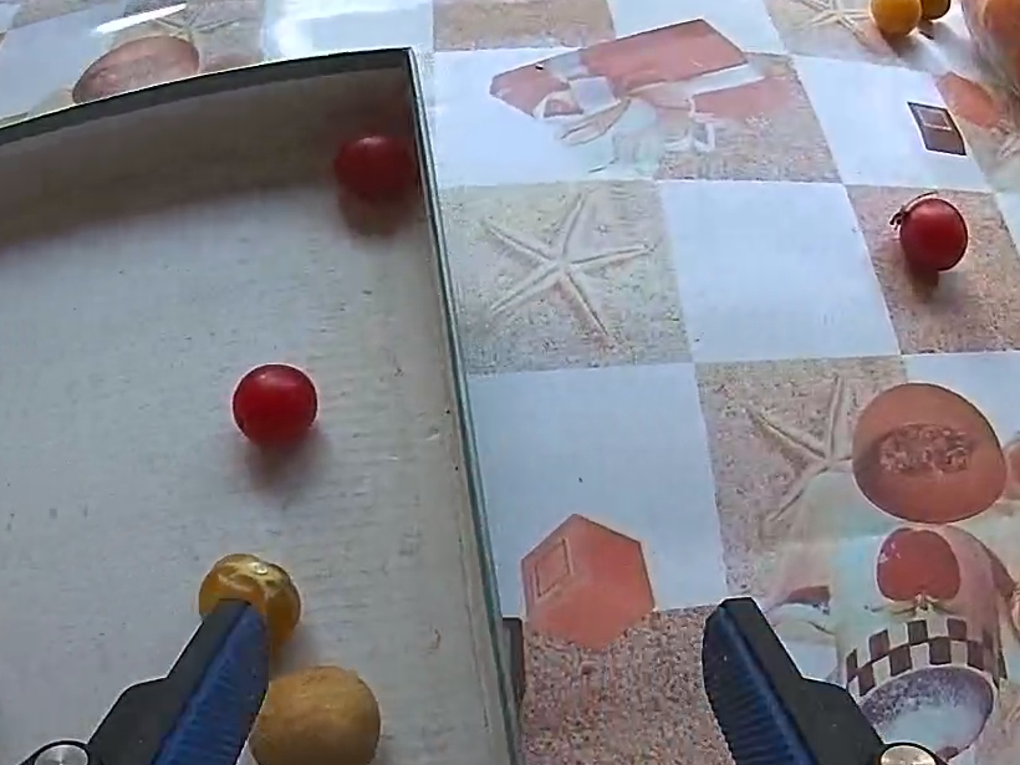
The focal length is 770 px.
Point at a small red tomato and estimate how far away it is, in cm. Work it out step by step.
Pixel: (274, 403)
Endpoints: (231, 404), (316, 404)
Apparent span = 316 − 231 = 85 px
Real span ≈ 2.0 cm
Depth = focal length × real span / apparent span = 770 × 2.0 / 85 = 18.1 cm
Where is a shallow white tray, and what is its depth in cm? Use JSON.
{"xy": [39, 314], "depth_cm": 20.5}
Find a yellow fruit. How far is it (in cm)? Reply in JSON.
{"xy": [239, 577], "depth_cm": 15.5}
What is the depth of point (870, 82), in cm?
24.6
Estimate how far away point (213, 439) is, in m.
0.189
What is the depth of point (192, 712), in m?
0.084
